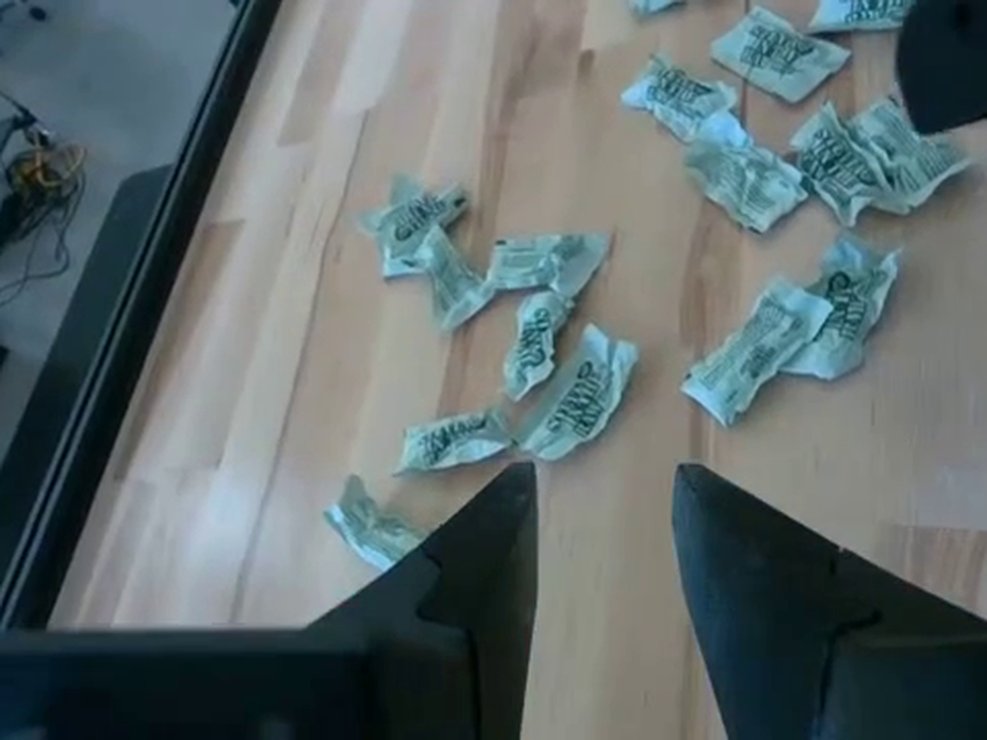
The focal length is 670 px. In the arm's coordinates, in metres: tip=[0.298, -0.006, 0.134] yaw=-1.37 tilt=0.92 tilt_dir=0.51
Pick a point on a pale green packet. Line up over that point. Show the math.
Pale green packet: at (858, 270)
Where the gripper would land: (729, 617)
Offset right in the picture ≈ 0.062 m
Offset up in the picture ≈ 0.111 m
Picture right, in the arm's axes = (cos(yaw), sin(yaw)) = (cos(-1.37), sin(-1.37)) = (0.199, -0.980)
Picture up, in the arm's axes = (-sin(yaw), cos(yaw)) = (0.980, 0.199)
Move = offset right × picture right + offset up × picture up = 0.062 × (0.199, -0.980) + 0.111 × (0.980, 0.199) = (0.121, -0.039) m
Goal = tip + move = (0.298, -0.006) + (0.121, -0.039) = (0.419, -0.045) m
Length of the move = √(0.121² + (-0.039)²) = 0.127 m
Lined up before moving (within 0.02 m)? 0.127 ≥ 0.02, so no
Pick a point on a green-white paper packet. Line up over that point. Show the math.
Green-white paper packet: at (570, 414)
Where the gripper would land: (729, 617)
Offset right in the picture ≈ -0.051 m
Offset up in the picture ≈ 0.079 m
Picture right, in the arm's axes = (cos(yaw), sin(yaw)) = (cos(-1.37), sin(-1.37)) = (0.199, -0.980)
Picture up, in the arm's axes = (-sin(yaw), cos(yaw)) = (0.980, 0.199)
Move = offset right × picture right + offset up × picture up = -0.051 × (0.199, -0.980) + 0.079 × (0.980, 0.199) = (0.067, 0.066) m
Goal = tip + move = (0.298, -0.006) + (0.067, 0.066) = (0.365, 0.060) m
Length of the move = √(0.067² + 0.066²) = 0.094 m
Lined up before moving (within 0.02 m)? 0.094 ≥ 0.02, so no
